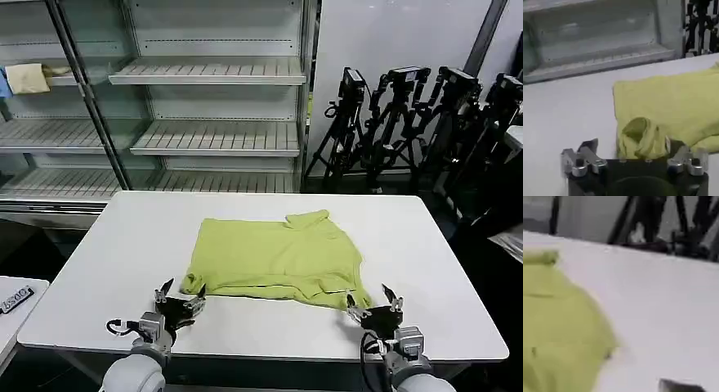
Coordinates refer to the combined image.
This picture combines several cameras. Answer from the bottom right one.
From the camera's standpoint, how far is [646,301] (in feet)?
1.567

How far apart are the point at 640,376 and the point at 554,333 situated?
85 mm

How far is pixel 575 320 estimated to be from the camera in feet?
1.302

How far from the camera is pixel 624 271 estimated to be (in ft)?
1.829

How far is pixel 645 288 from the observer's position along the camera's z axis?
1.686ft

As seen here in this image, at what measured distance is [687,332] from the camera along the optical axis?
429 millimetres

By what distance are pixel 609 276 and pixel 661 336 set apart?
0.144m

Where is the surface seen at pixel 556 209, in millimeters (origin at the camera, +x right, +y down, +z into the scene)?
(-147, -191, 958)

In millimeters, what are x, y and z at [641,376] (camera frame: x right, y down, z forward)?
(15, 65, 340)

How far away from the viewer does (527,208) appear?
103.7 cm

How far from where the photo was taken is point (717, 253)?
1.239 m

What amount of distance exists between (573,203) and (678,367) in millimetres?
1179

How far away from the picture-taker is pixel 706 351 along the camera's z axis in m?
0.400

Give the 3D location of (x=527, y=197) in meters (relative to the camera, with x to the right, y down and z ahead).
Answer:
(-0.251, -0.256, 1.118)

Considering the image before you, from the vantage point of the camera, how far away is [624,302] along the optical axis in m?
0.462

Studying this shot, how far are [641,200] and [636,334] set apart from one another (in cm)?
77.3

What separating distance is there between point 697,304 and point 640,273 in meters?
0.094
